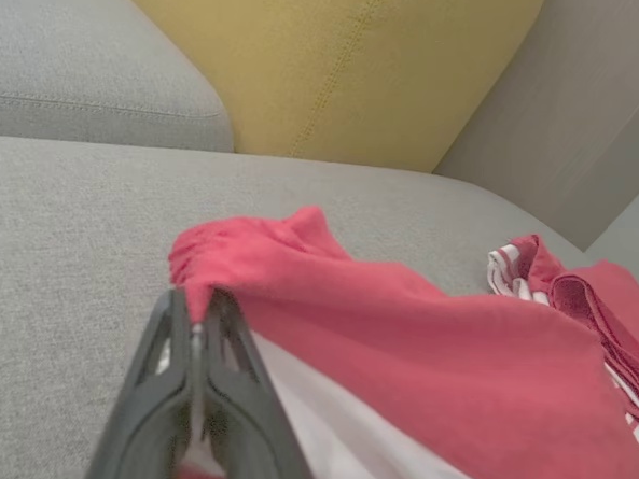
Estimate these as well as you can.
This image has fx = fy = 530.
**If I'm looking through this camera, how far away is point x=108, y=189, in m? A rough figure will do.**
~0.30 metres

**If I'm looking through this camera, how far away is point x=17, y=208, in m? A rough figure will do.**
~0.25 metres

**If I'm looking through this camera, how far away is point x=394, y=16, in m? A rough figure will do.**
~0.59 metres

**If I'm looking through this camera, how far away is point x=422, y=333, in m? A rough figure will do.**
~0.14 metres

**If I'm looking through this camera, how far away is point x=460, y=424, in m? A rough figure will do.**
~0.14 metres

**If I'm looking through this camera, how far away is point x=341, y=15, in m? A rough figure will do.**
~0.59 metres

